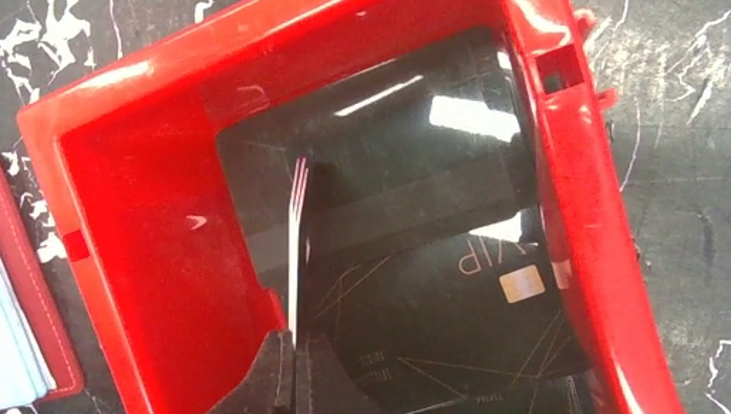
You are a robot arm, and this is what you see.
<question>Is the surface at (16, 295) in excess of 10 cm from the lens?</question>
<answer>Yes</answer>
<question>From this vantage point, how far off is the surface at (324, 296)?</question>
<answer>20 cm</answer>
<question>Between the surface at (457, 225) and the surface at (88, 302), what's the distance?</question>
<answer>11 cm</answer>
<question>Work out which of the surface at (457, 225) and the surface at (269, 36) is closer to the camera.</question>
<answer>The surface at (269, 36)</answer>
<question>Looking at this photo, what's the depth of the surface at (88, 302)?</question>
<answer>14 cm</answer>
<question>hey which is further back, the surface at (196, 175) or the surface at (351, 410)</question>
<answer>The surface at (196, 175)</answer>
